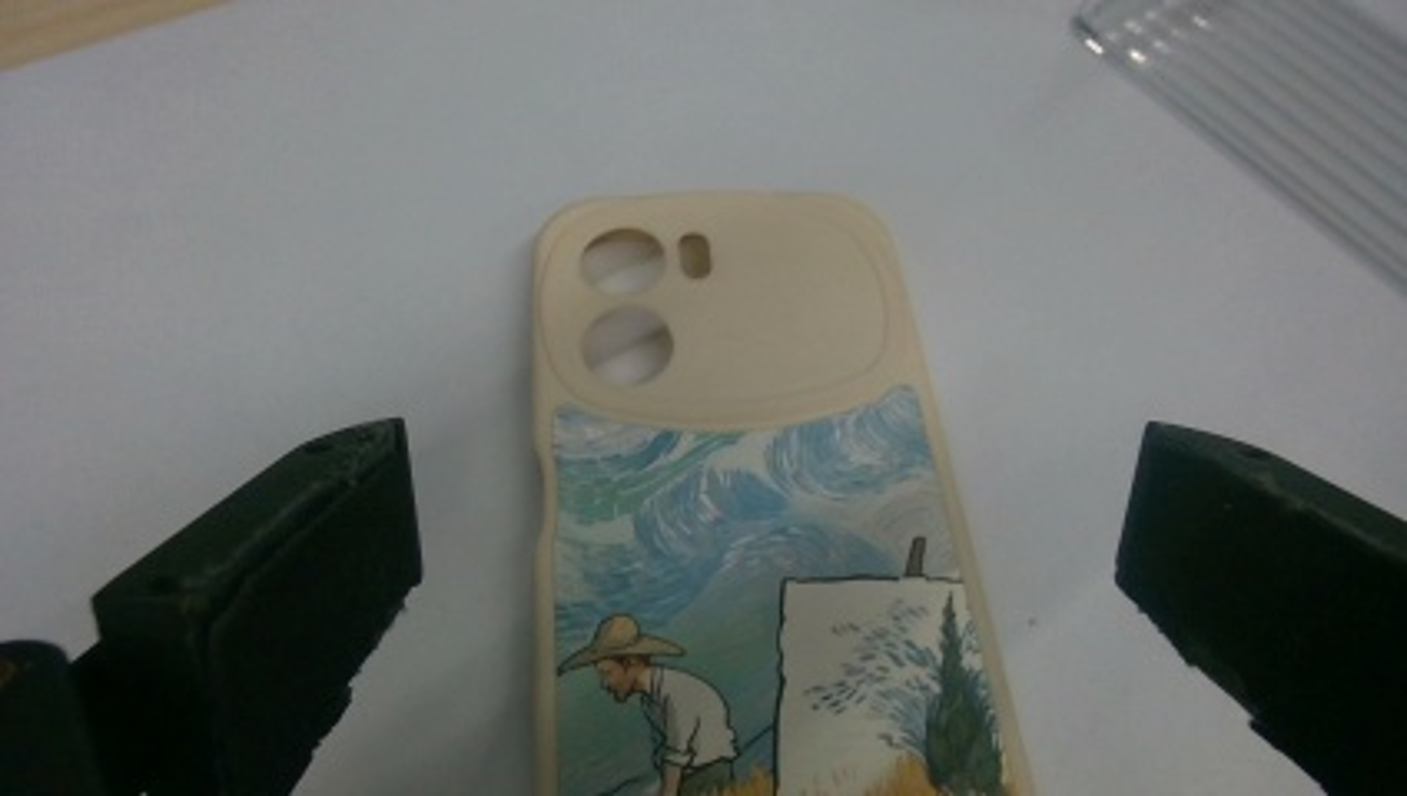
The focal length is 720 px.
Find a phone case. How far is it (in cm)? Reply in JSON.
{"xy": [754, 499], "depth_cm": 13.5}
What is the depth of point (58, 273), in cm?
15.9
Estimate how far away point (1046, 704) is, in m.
0.14
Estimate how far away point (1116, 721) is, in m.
0.13
